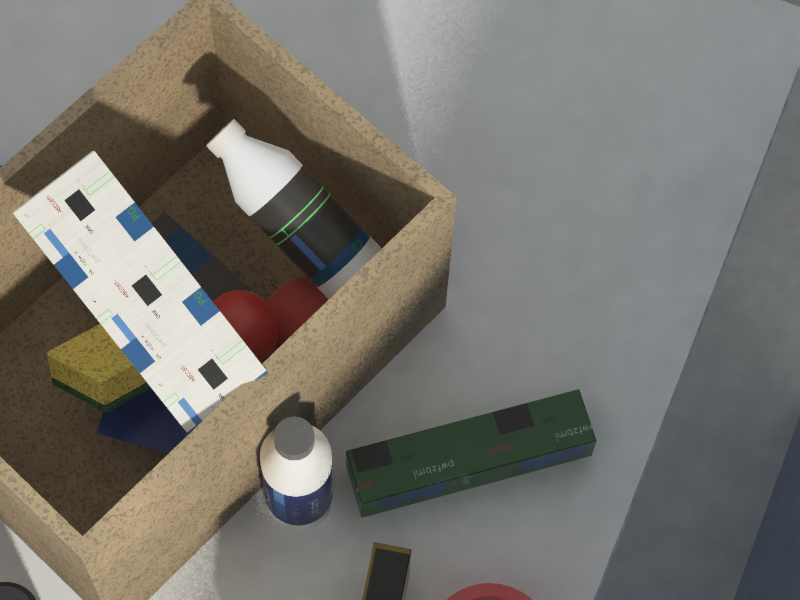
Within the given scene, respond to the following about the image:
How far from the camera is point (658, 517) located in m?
2.661

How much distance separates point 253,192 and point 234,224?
0.191 metres

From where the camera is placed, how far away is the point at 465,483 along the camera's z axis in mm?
1714

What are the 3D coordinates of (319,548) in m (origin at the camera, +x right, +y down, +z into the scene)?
(-0.064, 0.198, 1.712)

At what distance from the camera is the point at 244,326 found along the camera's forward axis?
1623mm

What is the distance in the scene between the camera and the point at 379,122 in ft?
6.081

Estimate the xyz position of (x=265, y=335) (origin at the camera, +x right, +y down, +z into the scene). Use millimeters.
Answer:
(-102, 27, 1632)

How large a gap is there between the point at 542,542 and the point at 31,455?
41.7cm

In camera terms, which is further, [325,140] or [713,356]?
[713,356]

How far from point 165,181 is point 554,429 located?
39.8 centimetres

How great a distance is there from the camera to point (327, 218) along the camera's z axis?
1.633 metres

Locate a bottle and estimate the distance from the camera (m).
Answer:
[293, 209], 1.626 m

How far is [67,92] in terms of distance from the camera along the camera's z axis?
6.099ft

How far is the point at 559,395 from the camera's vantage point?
1.721 meters

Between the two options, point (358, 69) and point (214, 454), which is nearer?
point (214, 454)

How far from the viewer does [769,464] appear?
269.0 centimetres

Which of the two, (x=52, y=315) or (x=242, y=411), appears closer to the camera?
(x=242, y=411)

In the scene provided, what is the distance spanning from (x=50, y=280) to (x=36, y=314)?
3.1cm
